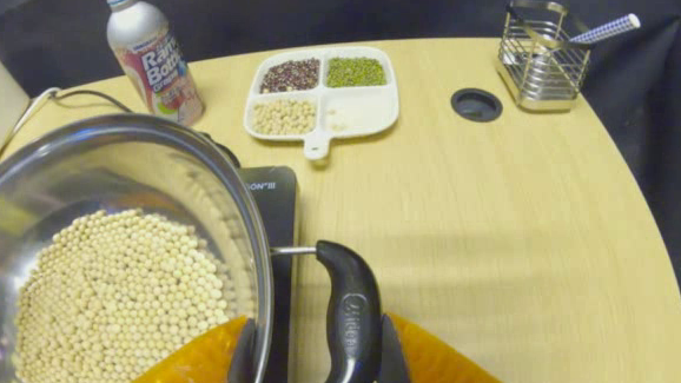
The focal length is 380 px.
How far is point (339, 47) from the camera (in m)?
0.438
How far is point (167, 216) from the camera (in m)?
0.236
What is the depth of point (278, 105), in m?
0.394
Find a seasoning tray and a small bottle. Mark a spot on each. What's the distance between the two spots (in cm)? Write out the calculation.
Seasoning tray: pixel (356, 110), depth ≈ 36.5 cm
Small bottle: pixel (141, 41), depth ≈ 31.9 cm
Offset in the image plane ≈ 21.9 cm
Depth offset = 36.5 − 31.9 = 4.6 cm
Distance = √(offset in the image plane² + depth offset²) = √(21.9² + 4.6²) = 22.4 cm
